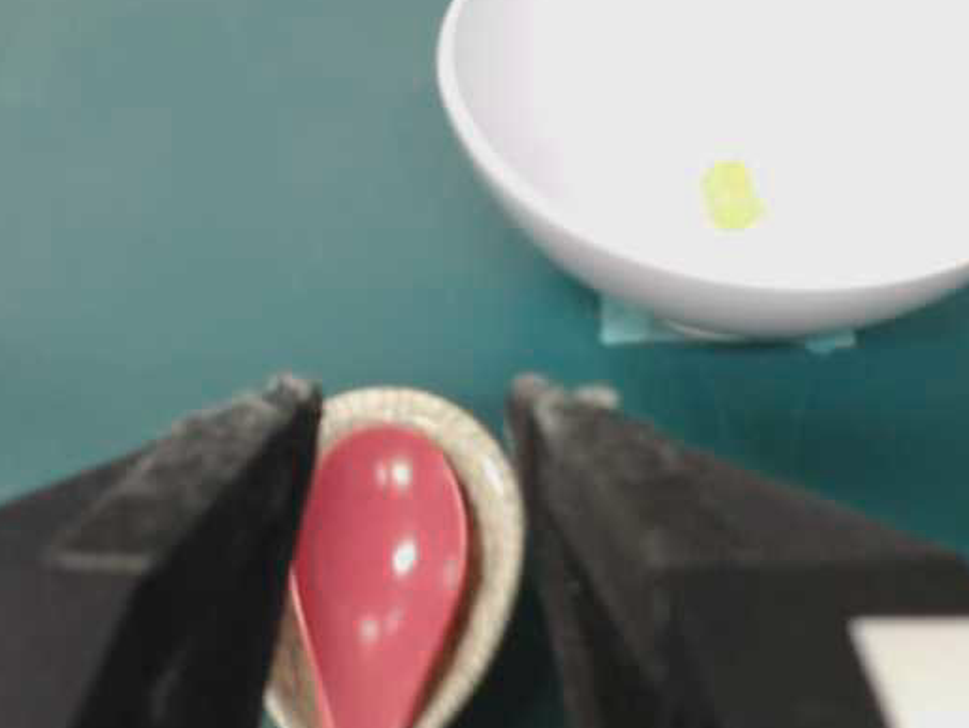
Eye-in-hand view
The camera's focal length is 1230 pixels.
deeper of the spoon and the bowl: bowl
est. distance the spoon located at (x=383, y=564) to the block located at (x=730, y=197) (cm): 14
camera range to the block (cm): 33
